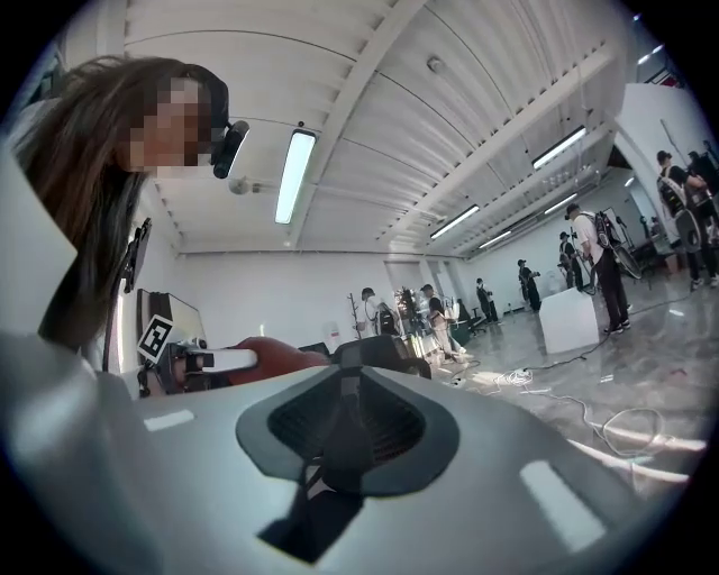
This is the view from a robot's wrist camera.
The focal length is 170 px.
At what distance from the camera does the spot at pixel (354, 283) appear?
Approx. 11.3 feet.

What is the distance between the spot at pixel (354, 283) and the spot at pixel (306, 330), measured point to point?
Approx. 4.4 feet.

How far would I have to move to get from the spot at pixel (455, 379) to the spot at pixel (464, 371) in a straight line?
Approx. 0.9 feet.

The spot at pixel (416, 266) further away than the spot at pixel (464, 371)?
Yes.

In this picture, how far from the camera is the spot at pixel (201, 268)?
Approx. 7.3 feet.

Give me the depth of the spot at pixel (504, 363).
Approx. 6.1 feet.

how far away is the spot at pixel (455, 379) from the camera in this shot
Approx. 6.9 feet.

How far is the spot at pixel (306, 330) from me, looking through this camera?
Approx. 8.9 feet.

